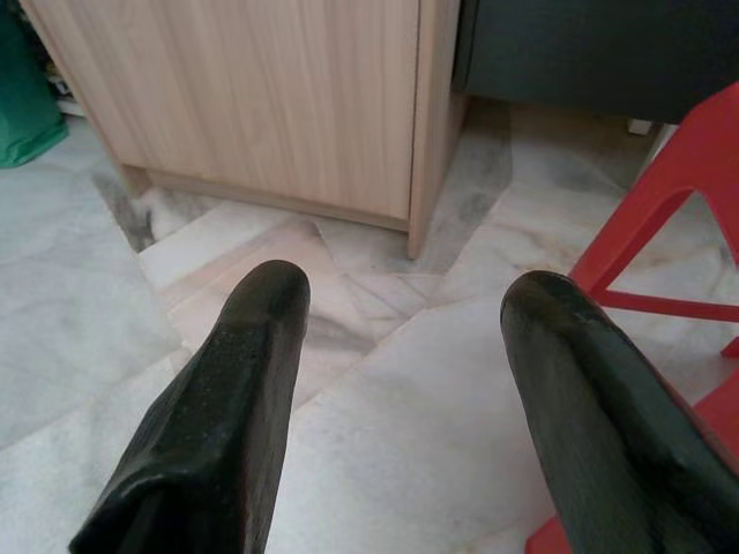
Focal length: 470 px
Tell me the distance from the viewpoint to the floor near column 381, row 428. Roughly is fine.
62 cm
Given the spot at pixel column 198, row 136 and the spot at pixel column 187, row 211, return the one closer to the camera.
the spot at pixel column 198, row 136
Give the depth of the spot at pixel column 135, row 383 relative to the camera. Roughly is fine.
67 cm
From this vantage point, how far off is the spot at pixel column 456, row 159? Roughly is fine.
97 cm
What distance separates the spot at pixel column 77, row 425 from the camera? Roughly is fine.
64 cm
What is the distance between the camera and the spot at pixel column 121, row 206? Roughly is fine.
90 cm
What's the length of the vector from the floor near column 381, row 428 to the spot at pixel column 334, row 197? Roughly is fine.
36 cm
